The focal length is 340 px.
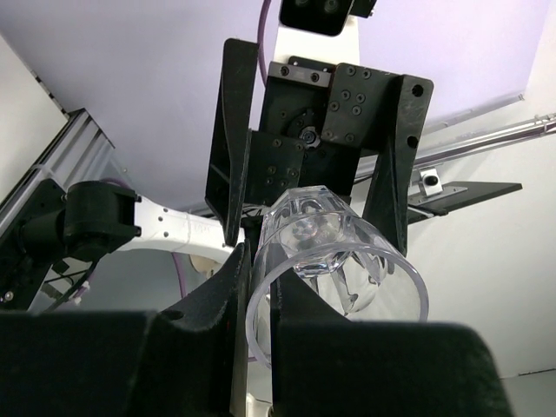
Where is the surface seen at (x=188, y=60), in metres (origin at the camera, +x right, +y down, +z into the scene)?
(-0.151, -0.257, 0.577)

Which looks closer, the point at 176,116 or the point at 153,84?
the point at 153,84

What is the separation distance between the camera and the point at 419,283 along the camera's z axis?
10.8 centimetres

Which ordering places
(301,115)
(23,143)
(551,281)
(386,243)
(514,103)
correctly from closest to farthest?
1. (386,243)
2. (301,115)
3. (23,143)
4. (514,103)
5. (551,281)

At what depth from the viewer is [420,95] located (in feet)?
0.666

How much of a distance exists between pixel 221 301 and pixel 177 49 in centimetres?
58.0

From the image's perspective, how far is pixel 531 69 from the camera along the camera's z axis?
2.251 ft

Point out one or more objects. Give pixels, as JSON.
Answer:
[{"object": "glass", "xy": [334, 261]}]

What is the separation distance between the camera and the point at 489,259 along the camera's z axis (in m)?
1.205

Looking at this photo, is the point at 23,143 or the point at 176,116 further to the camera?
the point at 176,116

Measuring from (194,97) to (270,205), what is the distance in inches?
18.45

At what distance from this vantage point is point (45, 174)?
1.626ft

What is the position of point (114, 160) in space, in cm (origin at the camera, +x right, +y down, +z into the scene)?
(-32.7, -10.1, 67.9)

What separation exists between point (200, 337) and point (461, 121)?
847 millimetres

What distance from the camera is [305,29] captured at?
0.714 feet

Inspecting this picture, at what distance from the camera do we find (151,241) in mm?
437

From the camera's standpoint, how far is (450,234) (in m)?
1.094

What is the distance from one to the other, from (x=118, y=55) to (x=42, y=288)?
0.385 meters
